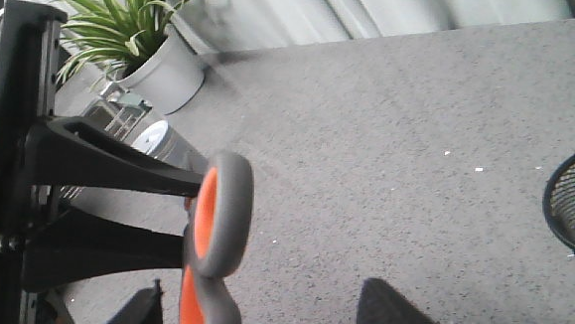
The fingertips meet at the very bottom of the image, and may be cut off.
Q: How far should I advance the hand so its fingertips are level with the scissors seen at (x=220, y=212)?
A: about 3.1 cm
Q: How far laterally do the gripper fingers have to travel to be aligned with the scissors seen at (x=220, y=212)?
A: 1.2 cm left
Q: Which way, up or down in its own camera frame, should the end effector shift to point directly at the scissors seen at (x=220, y=212)?
A: up
